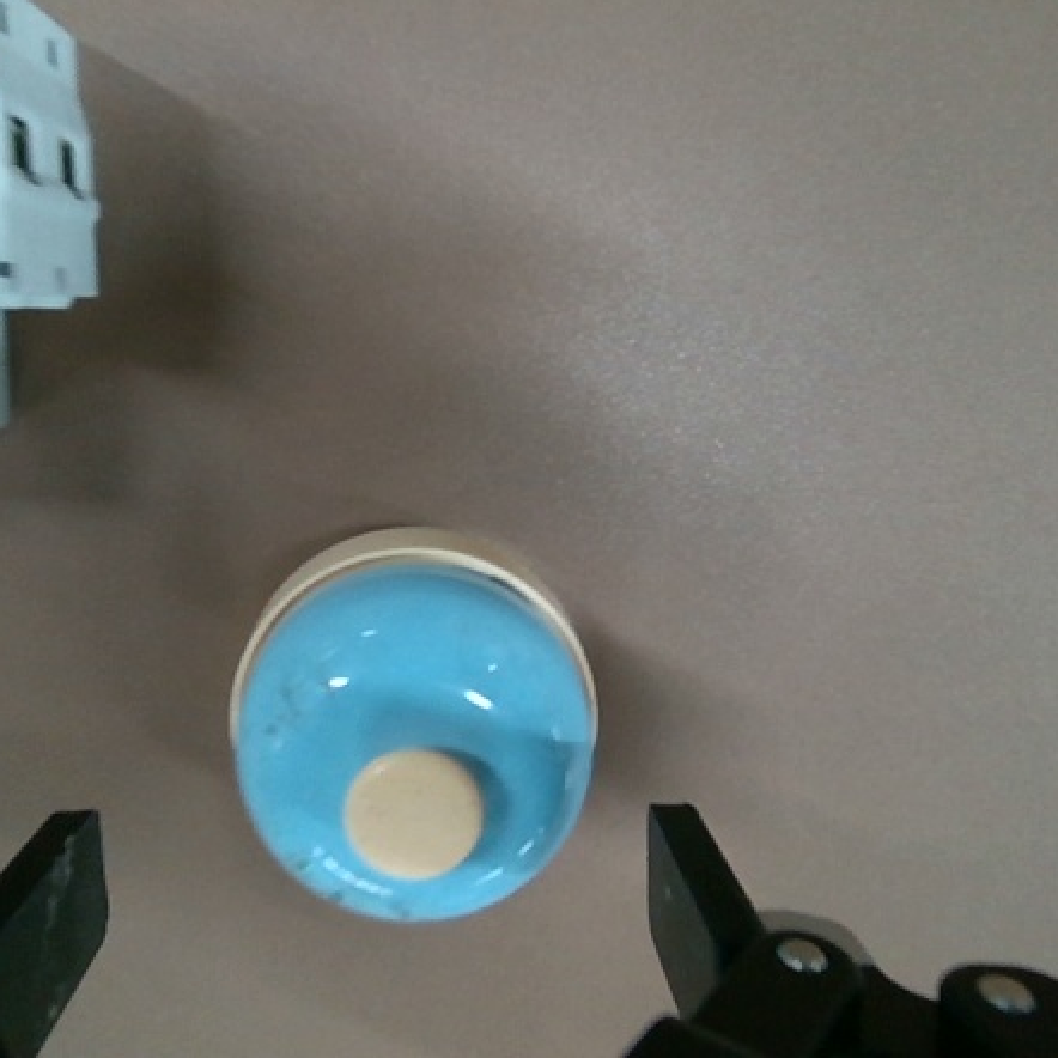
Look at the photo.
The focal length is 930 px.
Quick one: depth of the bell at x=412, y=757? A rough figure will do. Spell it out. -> thirteen centimetres
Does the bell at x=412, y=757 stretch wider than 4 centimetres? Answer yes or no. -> yes
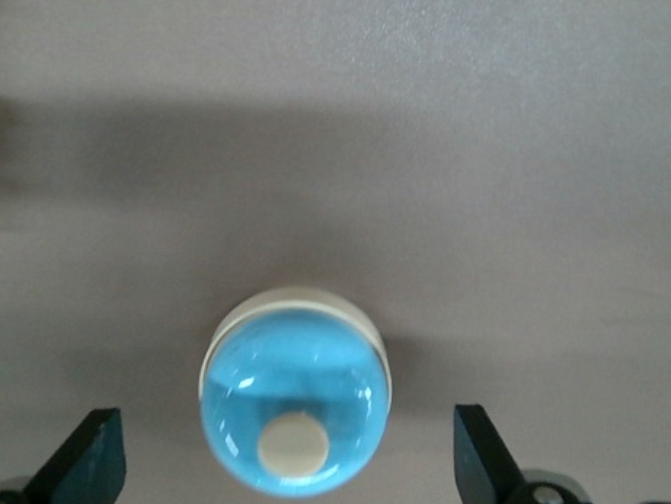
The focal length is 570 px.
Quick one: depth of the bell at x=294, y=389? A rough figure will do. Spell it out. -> sixteen centimetres
